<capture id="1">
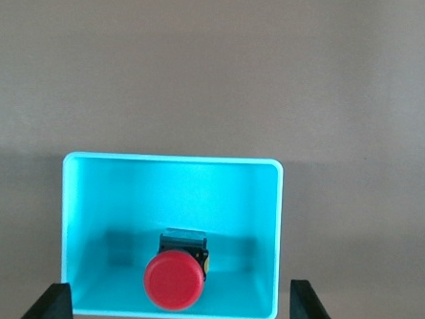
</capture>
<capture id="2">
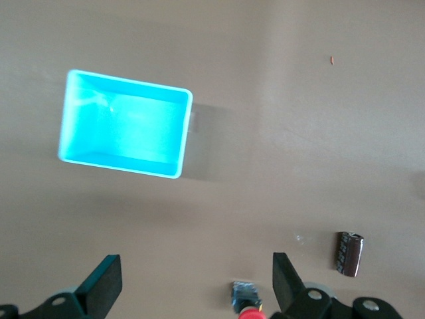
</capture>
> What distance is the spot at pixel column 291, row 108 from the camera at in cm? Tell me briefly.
It's roughly 38.4 centimetres from the lens.
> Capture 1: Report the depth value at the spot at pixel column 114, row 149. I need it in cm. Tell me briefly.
It's about 30.9 centimetres away.
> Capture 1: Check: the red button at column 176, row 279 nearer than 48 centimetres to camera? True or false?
true
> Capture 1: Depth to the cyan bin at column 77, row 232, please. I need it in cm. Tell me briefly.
It's roughly 25.5 centimetres from the lens.
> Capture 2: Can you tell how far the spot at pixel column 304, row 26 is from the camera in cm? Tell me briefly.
Around 37.5 centimetres.
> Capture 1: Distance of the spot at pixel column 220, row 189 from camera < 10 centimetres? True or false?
false
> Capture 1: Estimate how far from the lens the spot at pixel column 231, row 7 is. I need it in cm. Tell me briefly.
Roughly 30.1 centimetres.
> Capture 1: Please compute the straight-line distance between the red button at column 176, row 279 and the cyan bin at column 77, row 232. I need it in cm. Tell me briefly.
About 7.8 centimetres.
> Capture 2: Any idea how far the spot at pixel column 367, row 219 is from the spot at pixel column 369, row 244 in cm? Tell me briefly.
Somewhere around 4.2 centimetres.
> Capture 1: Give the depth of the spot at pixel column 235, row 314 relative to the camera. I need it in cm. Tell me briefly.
25.1 centimetres, roughly.
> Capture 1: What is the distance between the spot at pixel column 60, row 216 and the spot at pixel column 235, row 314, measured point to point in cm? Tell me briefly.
About 16.7 centimetres, straight-line.
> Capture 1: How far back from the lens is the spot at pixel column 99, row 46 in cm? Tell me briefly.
30.4 centimetres.
